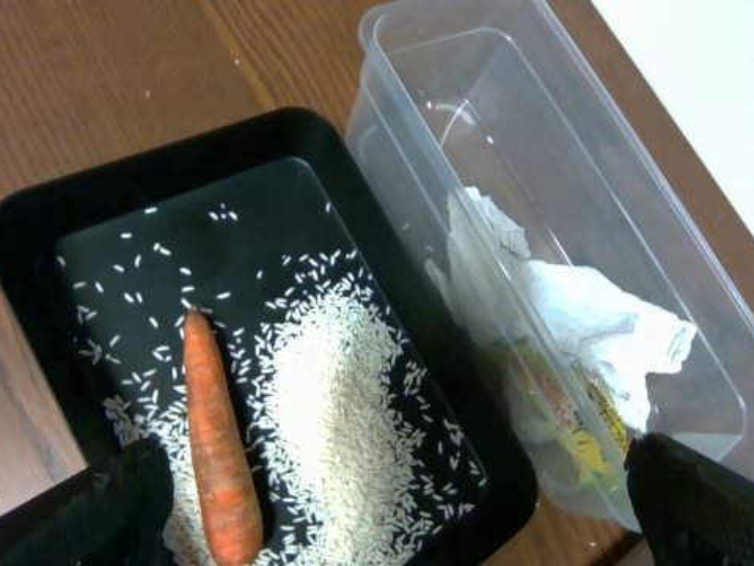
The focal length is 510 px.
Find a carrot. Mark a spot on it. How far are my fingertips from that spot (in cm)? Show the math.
Where the fingertips would meet: pixel (391, 464), depth ≈ 9.5 cm
Carrot: pixel (230, 508), depth ≈ 23.9 cm
Ahead = object depth - fingertip depth = 23.9 - 9.5 = 14.4 cm
Right of the fingertips ≈ -7.7 cm
Down from the fingertips ≈ 7.2 cm
Straight-line distance = sqrt(ahead^2 + right^2 + down^2) = sqrt(14.4^2 + (-7.7)^2 + 7.2^2) = 17.8 cm
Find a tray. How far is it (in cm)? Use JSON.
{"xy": [244, 198], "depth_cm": 31.8}
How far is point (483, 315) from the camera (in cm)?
28.5
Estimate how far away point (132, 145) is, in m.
0.311
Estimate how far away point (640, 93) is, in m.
0.472
